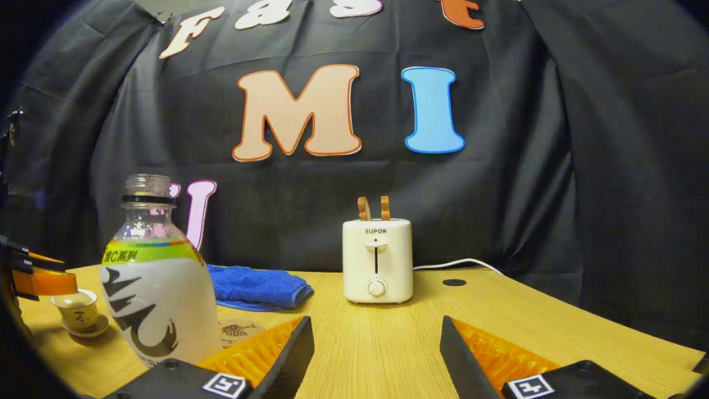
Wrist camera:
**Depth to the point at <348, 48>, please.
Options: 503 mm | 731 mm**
731 mm

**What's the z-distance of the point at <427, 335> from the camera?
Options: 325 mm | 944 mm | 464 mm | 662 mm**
325 mm

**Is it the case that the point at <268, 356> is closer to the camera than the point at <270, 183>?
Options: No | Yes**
Yes

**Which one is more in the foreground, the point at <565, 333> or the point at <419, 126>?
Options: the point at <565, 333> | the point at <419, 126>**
the point at <565, 333>

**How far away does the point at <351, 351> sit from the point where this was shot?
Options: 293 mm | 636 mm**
293 mm

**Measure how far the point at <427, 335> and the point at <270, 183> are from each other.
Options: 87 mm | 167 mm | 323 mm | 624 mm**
624 mm

